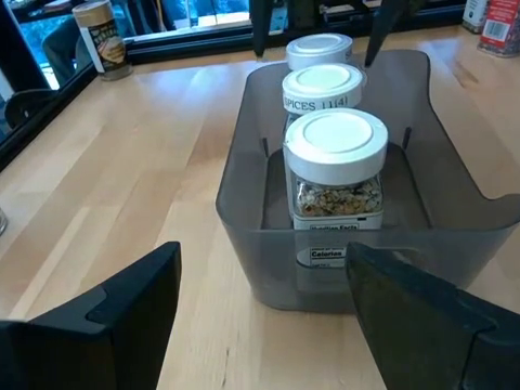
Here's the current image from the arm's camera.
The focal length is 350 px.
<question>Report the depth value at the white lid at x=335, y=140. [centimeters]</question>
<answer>15.4 centimeters.</answer>
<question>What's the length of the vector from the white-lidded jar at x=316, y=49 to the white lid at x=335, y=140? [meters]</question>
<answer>0.108 meters.</answer>
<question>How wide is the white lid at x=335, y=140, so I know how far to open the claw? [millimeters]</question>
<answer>42 millimeters.</answer>
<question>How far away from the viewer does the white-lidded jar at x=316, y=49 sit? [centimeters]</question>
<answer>23.2 centimeters.</answer>
